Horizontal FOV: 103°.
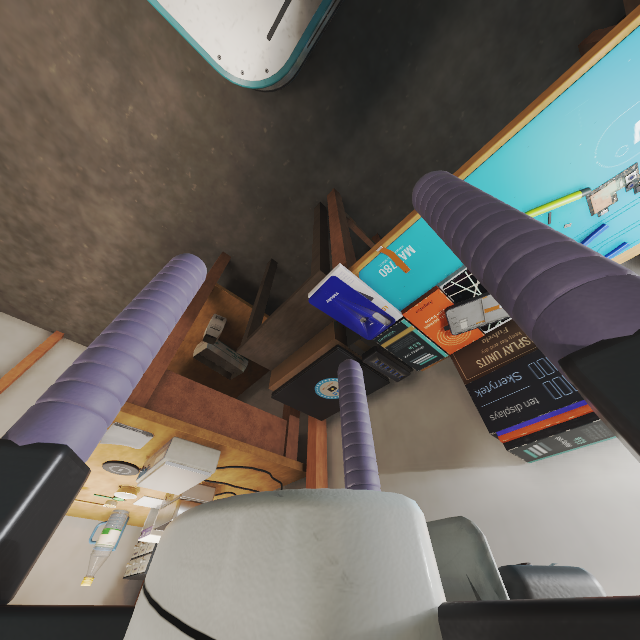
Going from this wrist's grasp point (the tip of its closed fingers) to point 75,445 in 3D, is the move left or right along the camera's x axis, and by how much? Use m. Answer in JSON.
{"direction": "left", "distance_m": 0.057}

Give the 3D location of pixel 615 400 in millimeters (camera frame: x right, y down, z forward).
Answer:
(35, 10, 30)

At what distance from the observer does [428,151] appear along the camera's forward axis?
918 millimetres

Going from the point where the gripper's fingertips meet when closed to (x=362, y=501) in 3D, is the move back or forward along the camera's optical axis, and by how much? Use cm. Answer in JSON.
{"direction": "back", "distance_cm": 10.3}

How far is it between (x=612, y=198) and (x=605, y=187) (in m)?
0.03

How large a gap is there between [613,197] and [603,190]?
2.5 centimetres

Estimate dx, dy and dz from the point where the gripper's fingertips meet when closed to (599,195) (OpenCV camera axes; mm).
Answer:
(395, -158, 220)

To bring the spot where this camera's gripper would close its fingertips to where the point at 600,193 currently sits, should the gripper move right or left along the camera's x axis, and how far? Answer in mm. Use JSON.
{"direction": "right", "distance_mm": 395}

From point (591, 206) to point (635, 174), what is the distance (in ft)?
0.17

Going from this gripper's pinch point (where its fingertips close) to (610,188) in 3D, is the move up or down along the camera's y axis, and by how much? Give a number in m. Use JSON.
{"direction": "up", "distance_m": 0.164}

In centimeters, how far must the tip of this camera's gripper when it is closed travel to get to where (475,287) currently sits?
41.2

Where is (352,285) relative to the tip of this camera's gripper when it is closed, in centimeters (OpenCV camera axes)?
(5.7, -4.2, 30.8)

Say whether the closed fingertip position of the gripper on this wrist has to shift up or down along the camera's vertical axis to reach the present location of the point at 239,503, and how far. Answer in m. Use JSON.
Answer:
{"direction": "down", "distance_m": 0.046}

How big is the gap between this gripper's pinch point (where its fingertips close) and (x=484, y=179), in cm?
35.4

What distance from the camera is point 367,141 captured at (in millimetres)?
899

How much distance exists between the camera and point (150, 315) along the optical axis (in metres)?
0.09

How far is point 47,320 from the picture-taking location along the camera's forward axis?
1.44 meters

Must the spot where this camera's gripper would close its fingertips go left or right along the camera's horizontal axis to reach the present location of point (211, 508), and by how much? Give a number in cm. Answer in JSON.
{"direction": "left", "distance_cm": 1.7}

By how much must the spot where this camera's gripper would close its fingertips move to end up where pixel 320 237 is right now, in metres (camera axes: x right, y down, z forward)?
(0.001, -0.226, 0.612)

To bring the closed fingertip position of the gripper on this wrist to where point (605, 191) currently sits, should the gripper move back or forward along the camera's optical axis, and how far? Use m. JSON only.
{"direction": "forward", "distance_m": 0.217}
